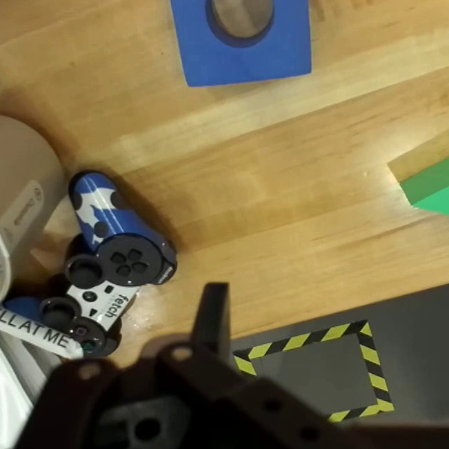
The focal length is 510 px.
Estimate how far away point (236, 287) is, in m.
0.42
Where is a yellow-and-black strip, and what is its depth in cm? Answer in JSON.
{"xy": [357, 328], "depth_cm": 172.0}
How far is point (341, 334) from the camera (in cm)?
173.2
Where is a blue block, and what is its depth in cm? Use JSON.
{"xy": [225, 59], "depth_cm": 29.6}
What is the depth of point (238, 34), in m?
0.32
